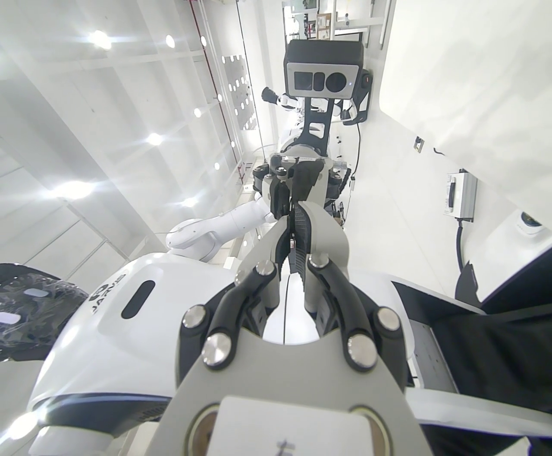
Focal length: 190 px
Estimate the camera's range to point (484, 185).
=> 95.7 centimeters
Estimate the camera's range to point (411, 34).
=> 38.7 centimeters
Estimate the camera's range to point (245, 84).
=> 669.0 centimeters
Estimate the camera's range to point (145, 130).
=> 480.4 centimeters
